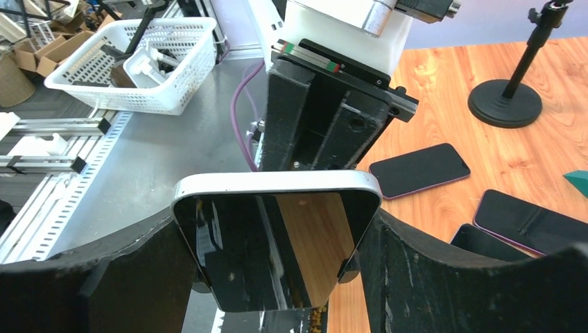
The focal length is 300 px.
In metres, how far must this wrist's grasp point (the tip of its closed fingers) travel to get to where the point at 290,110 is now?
0.046

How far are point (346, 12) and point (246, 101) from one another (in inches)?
22.51

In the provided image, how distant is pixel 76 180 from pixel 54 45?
233.4 centimetres

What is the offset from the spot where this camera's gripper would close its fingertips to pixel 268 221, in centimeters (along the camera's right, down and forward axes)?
(-0.2, 0.3, -4.1)

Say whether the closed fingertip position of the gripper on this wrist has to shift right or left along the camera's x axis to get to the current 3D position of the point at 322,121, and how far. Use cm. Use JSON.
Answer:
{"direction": "right", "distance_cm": 2.3}

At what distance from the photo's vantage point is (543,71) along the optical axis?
0.566m

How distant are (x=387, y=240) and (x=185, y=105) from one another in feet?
2.161

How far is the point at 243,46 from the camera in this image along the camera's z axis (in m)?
0.780

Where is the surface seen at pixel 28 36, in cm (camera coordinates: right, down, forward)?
(-205.8, -100.6, 231.5)

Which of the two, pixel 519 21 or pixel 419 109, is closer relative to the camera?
pixel 419 109

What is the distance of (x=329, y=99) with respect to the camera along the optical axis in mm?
151

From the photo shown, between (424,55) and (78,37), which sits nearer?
(424,55)

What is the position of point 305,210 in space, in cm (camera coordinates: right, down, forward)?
(0.5, 1.6, 10.4)

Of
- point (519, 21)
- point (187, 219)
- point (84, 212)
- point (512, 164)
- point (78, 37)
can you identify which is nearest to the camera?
point (187, 219)

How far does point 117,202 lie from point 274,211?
55.3 centimetres

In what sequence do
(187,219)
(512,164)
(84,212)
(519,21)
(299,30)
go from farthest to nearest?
(519,21), (84,212), (512,164), (299,30), (187,219)

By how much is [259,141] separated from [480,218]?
0.385 metres

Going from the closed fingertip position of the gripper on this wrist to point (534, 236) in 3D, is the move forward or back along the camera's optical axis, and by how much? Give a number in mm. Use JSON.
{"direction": "forward", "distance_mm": 239}

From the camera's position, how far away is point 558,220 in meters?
0.396

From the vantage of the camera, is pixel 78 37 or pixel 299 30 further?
pixel 78 37

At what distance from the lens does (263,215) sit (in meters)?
0.106

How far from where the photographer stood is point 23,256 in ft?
1.702

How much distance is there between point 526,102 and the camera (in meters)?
0.508

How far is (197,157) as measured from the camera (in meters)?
0.586

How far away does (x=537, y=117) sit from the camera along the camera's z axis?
0.496 m

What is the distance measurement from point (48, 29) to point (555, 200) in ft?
10.530

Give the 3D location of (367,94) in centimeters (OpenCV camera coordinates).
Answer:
(3.6, -3.3, 14.0)
